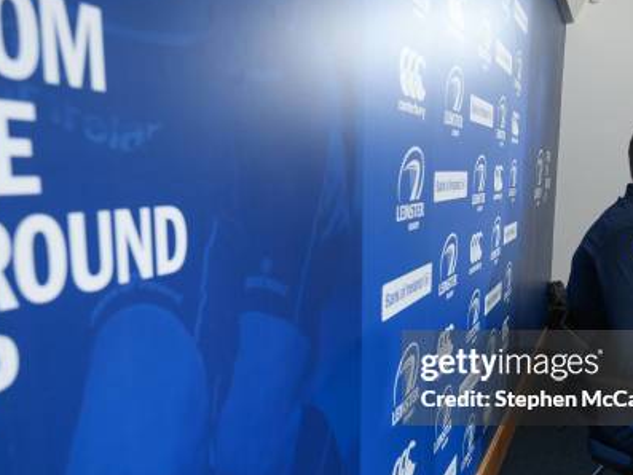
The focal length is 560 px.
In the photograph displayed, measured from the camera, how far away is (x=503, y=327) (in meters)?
2.68

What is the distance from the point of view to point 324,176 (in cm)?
96

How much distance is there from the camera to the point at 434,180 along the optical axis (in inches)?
58.0

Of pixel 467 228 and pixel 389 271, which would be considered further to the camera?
pixel 467 228

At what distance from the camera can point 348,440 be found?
3.57ft

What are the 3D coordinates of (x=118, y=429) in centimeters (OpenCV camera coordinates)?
(-21, 21, 60)

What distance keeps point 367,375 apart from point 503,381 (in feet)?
6.21

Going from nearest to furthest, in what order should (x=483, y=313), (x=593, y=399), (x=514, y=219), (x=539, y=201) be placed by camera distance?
(x=593, y=399) → (x=483, y=313) → (x=514, y=219) → (x=539, y=201)

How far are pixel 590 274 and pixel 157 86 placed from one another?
1.48 meters

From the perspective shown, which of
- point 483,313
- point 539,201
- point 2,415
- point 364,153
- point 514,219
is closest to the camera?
point 2,415

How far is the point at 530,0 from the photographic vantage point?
2769 millimetres

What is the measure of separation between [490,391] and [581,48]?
3177 millimetres

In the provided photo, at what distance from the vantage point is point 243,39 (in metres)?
0.78

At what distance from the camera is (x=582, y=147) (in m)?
4.51

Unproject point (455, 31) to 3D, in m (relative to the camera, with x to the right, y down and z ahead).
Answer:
(0.38, -0.56, 1.57)

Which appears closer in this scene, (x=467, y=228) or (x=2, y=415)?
(x=2, y=415)

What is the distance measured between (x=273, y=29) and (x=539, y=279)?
357cm

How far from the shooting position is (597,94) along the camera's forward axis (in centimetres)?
443

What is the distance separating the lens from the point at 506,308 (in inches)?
107

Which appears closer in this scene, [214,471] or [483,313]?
[214,471]

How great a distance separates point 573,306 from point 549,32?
2451mm

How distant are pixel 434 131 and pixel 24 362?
1.17 metres

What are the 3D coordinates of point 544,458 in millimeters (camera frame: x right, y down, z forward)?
(1096, 1062, 2674)
